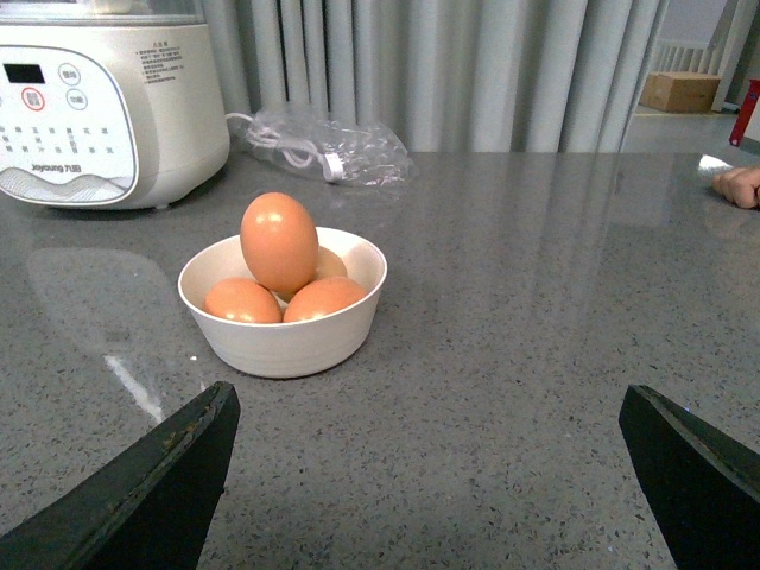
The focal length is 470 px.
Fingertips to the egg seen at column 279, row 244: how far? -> About 17.0 cm straight-line.
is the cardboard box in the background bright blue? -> no, it's brown
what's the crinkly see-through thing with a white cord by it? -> a clear plastic bag
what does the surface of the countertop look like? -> it's dark grey with fine speckles all over.
